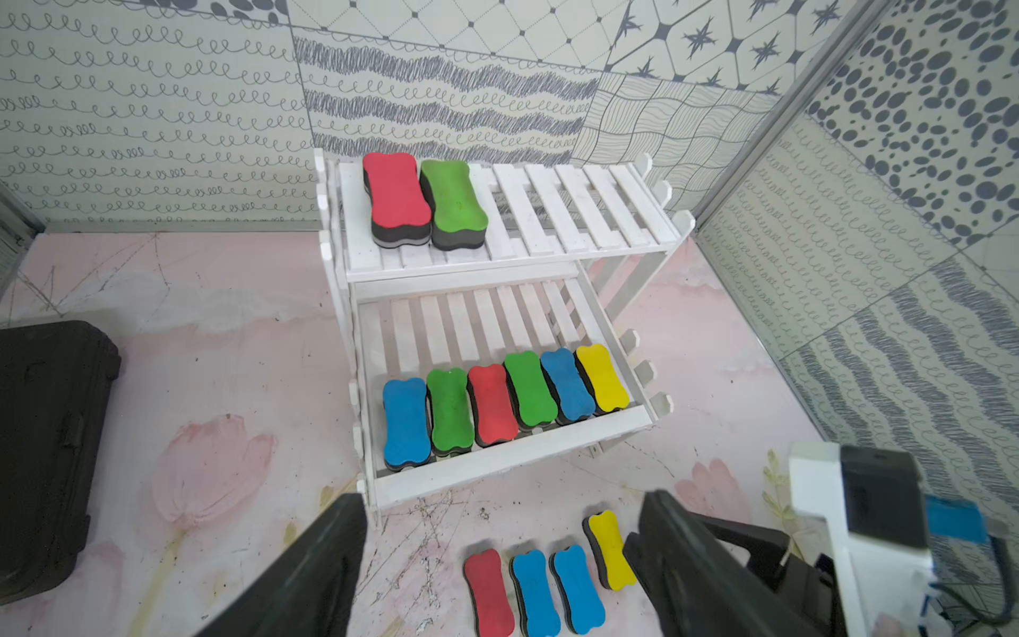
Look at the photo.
For a two-finger grasp, how wide is the red eraser at pixel [395, 191] in meters? Reply in plain English.
Best guess: 0.034 metres.
Seen from the camera, which is farther off, the white slatted two-tier shelf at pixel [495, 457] or the red eraser at pixel [395, 191]? Reply in plain English.
The white slatted two-tier shelf.
Distance of the whiteboard erasers at pixel [530, 388] relative to the red eraser at pixel [395, 191] in meters? Reply in plain English.
It comes to 0.208 metres.
Hey, which is nearer the camera, the whiteboard erasers or the green eraser at pixel [455, 200]? Reply in plain English.
Looks like the green eraser.
